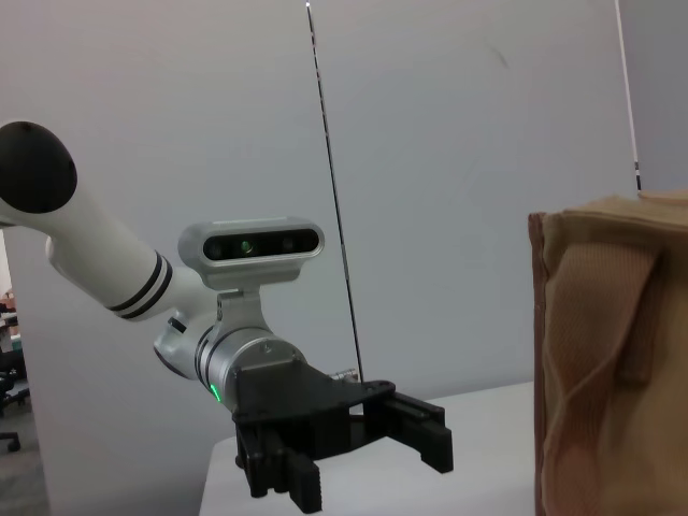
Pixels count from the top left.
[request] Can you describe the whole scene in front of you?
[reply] A white and silver robot arm reaches in from the left, carrying a camera and a black gripper above a white surface. On the right is a tan fabric object with a strap and brown edging. Light grey panels fill the background, and at the far left edge there is a glimpse of a room with dark furniture on a grey floor.
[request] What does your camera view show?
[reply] It shows a white robot arm with a black gripper over a white surface, with a tan fabric item to the right and plain grey panels behind.
[request] Which one is more in the foreground, the surface at (104, 319) or the surface at (599, 267)?
[reply] The surface at (599, 267).
[request] the depth at the surface at (46, 327)? A rough figure will do.
[reply] ~801 mm.
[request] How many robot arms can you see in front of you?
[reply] I can see one robot arm.
[request] Quick one: depth of the point at (10, 383)? A rough figure will do.
[reply] ~4007 mm.
